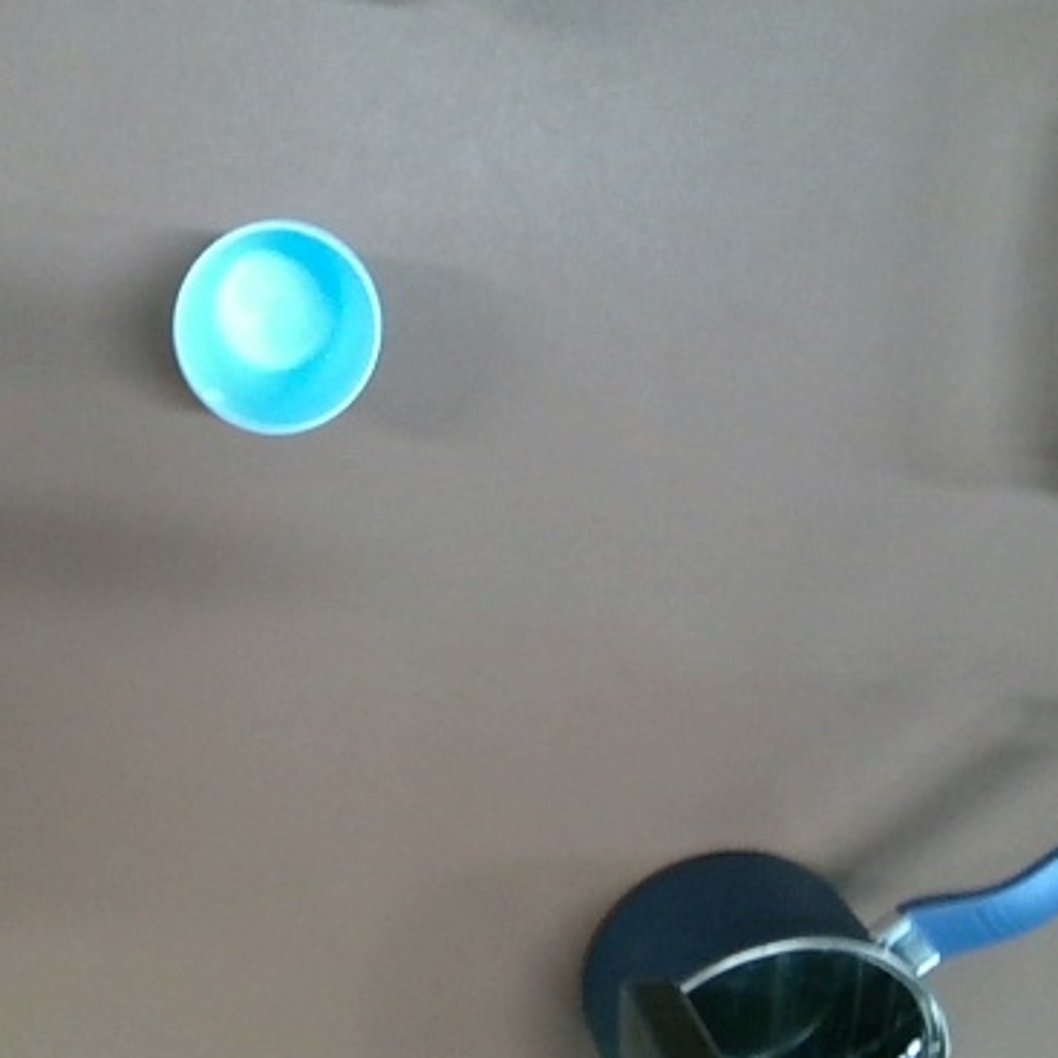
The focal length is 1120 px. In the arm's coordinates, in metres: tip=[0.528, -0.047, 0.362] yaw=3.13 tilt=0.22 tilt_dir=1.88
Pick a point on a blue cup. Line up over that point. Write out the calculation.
Blue cup: pixel (278, 324)
Going straight down, the gripper lands at: (280, 464)
Gap right in the image ~ 0.001 m
Gap up in the image ~ 0.063 m
Image right, in the arm's axes = (cos(yaw), sin(yaw)) = (cos(3.13), sin(3.13)) = (-1.000, 0.012)
Image up, in the arm's axes = (-sin(yaw), cos(yaw)) = (-0.012, -1.000)
Move = gap right * image right + gap up * image up = 0.001 * (-1.000, 0.012) + 0.063 * (-0.012, -1.000) = (-0.002, -0.063) m
Target = tip + move = (0.528, -0.047) + (-0.002, -0.063) = (0.526, -0.110) m
Distance to move = sqrt((-0.002)**2 + (-0.063)**2) = 0.063 m
Lined up before the move (within 0.02 m)? 0.063 >= 0.02, so no
